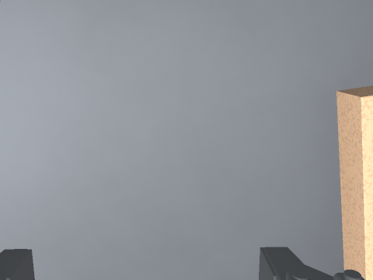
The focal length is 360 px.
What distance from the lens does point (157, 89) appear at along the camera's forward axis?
211 mm

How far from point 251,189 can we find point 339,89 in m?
0.080

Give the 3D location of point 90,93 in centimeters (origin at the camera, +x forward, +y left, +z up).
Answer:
(21.1, 5.7, 2.8)

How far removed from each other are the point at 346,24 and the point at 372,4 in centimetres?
1.7

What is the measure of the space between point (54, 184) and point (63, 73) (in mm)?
71

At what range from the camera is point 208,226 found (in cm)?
23.3

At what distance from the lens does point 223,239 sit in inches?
9.28

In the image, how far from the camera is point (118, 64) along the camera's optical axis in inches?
8.15

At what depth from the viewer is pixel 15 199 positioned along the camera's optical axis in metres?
0.226

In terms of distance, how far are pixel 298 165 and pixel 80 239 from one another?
14.9 cm

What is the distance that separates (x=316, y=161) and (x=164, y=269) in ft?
0.400

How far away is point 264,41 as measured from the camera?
206mm

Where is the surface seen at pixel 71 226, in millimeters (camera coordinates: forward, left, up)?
(231, 76, -57)

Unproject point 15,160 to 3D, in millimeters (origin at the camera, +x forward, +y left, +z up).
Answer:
(220, 108, -13)

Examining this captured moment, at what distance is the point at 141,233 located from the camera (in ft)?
0.766

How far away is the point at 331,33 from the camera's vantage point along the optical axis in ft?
0.674

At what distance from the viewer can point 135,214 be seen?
0.755 feet
